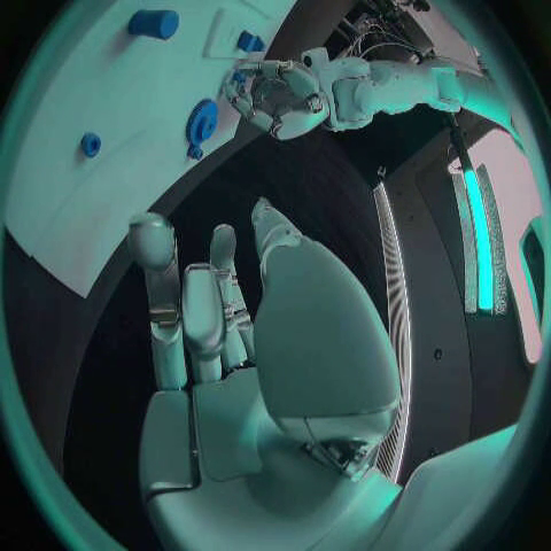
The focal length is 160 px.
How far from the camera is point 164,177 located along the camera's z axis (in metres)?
0.18

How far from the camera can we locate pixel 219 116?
0.21 meters

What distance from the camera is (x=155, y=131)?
11.6cm

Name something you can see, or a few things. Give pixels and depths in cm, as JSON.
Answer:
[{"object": "gear", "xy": [202, 121], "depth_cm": 16.8}]

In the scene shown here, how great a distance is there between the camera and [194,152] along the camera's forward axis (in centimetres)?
20.1

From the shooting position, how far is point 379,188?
7.628ft

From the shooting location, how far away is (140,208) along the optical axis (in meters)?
0.16

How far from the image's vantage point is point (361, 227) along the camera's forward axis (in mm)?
1620

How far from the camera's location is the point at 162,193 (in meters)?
0.20
